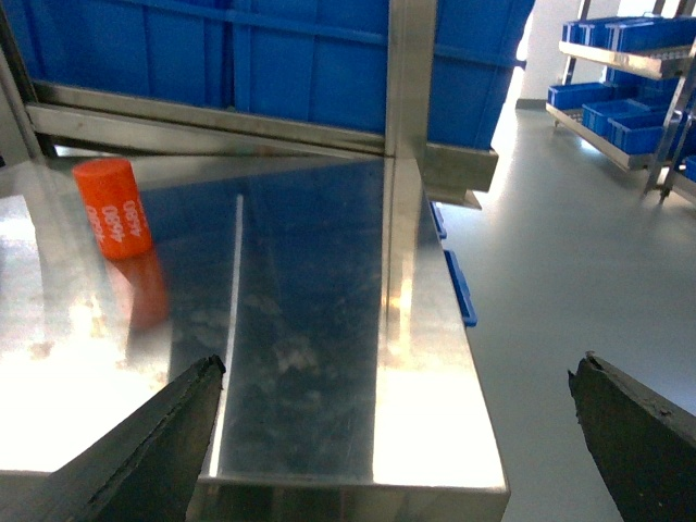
What's the approach-axis offset to the orange capacitor @ (x=104, y=179) from the fingertips?
Answer:
0.28 metres
Should the TCP slide left or right to align with the orange capacitor @ (x=104, y=179)?
Answer:
left
